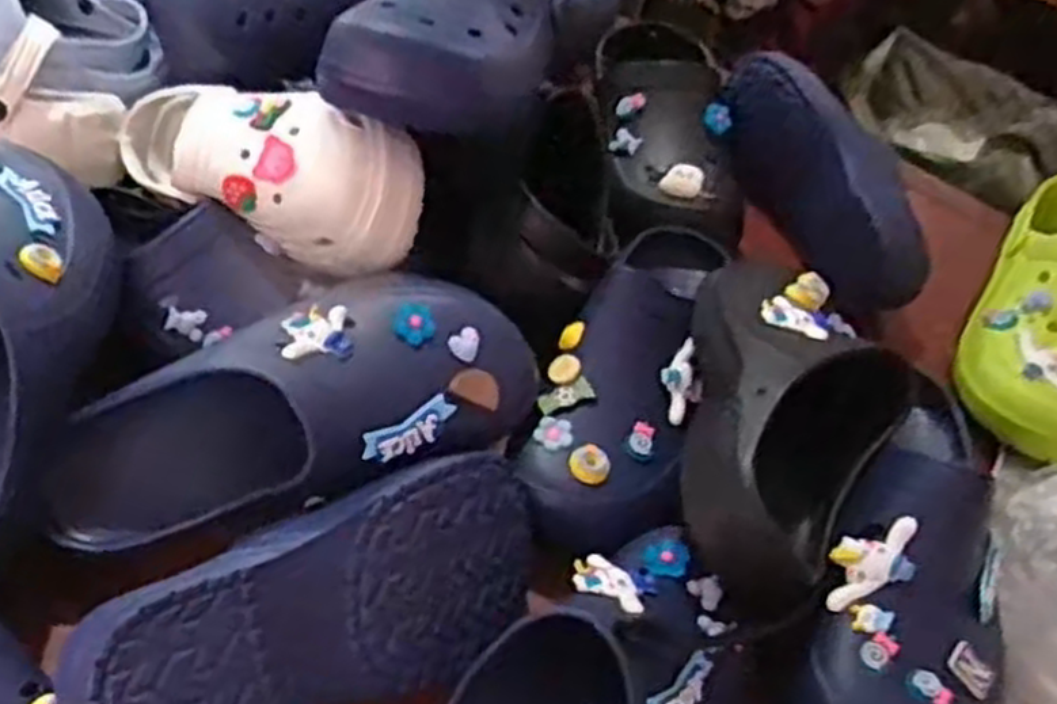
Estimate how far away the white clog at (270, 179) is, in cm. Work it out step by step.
Opposite edges: (131, 106), (418, 229)
True size ≈ 20.7 cm
Apparent size = √((418 - 131)² + (229 - 106)²) = 312 px
Focal length ≈ 1050 px
Distance from the camera = focal length · true size / apparent size = 1050 · 20.7 / 312 = 69.7 cm
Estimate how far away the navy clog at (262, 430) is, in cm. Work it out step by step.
Opposite edges: (45, 487), (521, 331)
True size ≈ 28.9 cm
Apparent size = √((521 - 45)² + (487 - 331)²) = 501 px
Distance from the camera = focal length · true size / apparent size = 1050 · 28.9 / 501 = 60.6 cm
